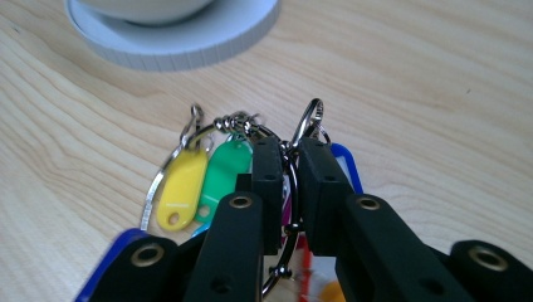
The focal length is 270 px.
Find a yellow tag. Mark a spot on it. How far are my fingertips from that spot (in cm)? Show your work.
Where the fingertips would meet: at (287, 166), depth ~ 11.2 cm
Yellow tag: at (179, 201), depth ~ 14.2 cm
Ahead = object depth - fingertip depth = 14.2 - 11.2 = 3.0 cm
Right of the fingertips ~ -5.4 cm
Down from the fingertips ~ 2.0 cm
Distance = sqrt(ahead**2 + right**2 + down**2) = sqrt(3.0**2 + (-5.4)**2 + 2.0**2) = 6.5 cm
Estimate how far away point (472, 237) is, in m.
0.137
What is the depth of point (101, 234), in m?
0.137
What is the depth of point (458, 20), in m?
0.221
